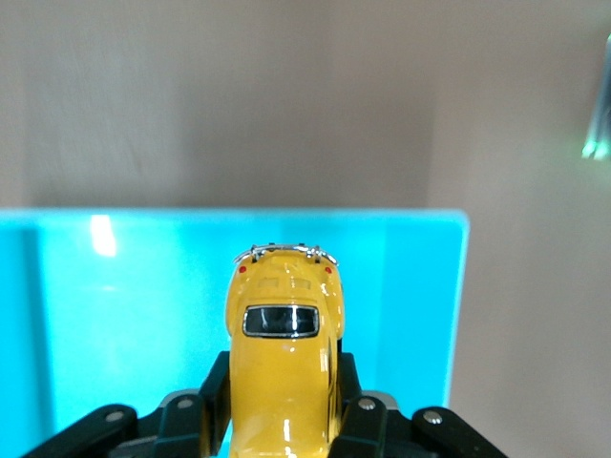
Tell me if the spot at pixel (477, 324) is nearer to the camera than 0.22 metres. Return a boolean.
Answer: False
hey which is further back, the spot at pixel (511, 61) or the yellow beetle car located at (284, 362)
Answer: The spot at pixel (511, 61) is the more distant one.
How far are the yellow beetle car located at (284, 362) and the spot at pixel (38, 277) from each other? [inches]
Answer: 7.3 inches
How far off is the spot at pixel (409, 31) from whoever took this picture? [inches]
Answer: I'd say 11.2 inches.
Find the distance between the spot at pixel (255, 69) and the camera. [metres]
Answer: Looks like 0.255 metres.
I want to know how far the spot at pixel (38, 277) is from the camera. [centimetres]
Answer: Maybe 22.8 centimetres.
